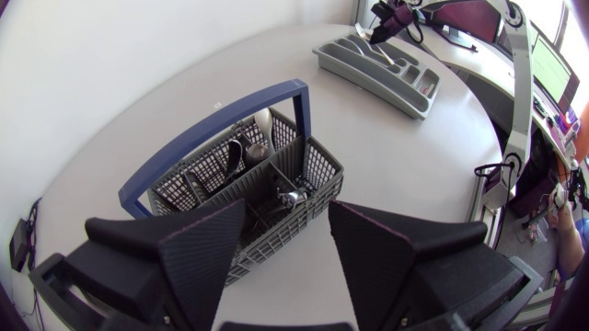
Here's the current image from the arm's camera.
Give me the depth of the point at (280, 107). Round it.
~48 cm.
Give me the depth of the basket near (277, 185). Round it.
~27 cm.
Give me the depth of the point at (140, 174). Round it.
~14 cm.
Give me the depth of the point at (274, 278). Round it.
~27 cm.
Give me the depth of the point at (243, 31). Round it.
~71 cm.
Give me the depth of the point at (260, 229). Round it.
~27 cm.
